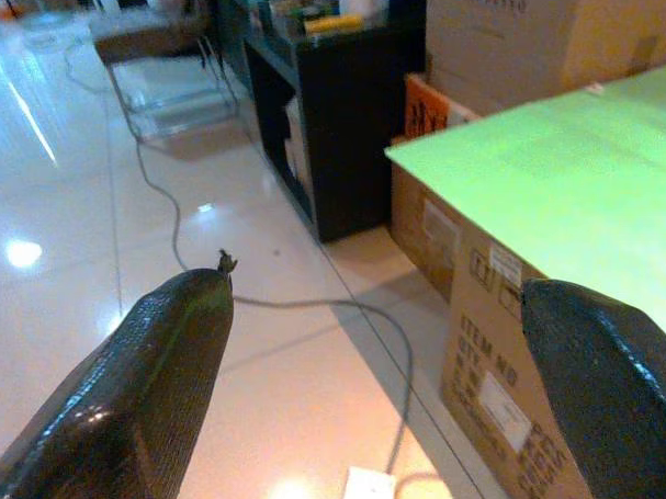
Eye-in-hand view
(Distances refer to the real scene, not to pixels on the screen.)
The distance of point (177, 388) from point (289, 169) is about 49.8 in.
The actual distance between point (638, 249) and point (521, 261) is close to 3.7 in.
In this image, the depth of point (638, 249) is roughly 14.1 in.
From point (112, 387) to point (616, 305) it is 3.1 in.
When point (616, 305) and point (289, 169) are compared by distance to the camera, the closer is point (616, 305).
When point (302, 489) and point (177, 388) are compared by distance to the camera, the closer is point (177, 388).
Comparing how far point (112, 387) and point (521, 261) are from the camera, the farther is point (521, 261).
